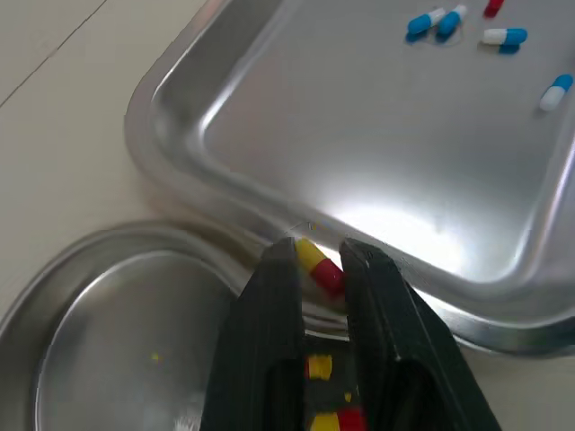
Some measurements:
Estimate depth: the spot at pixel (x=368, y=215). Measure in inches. about 6.2 in
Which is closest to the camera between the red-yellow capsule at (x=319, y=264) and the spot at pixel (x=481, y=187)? the red-yellow capsule at (x=319, y=264)
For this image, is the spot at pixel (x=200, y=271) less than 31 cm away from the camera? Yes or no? yes
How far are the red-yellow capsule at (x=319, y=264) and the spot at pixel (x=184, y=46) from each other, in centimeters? about 14.2 cm
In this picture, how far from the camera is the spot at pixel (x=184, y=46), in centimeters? about 18.0 cm
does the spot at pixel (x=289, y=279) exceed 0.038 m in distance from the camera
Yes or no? yes
